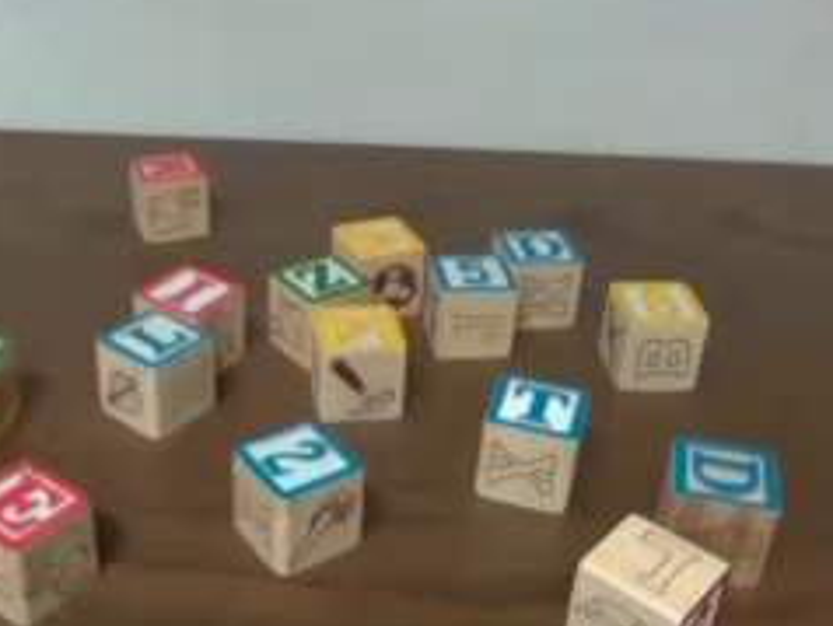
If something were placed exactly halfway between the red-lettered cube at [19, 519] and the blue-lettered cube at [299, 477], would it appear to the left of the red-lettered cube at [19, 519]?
No.

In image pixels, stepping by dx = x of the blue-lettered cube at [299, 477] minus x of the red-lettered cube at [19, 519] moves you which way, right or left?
Right.

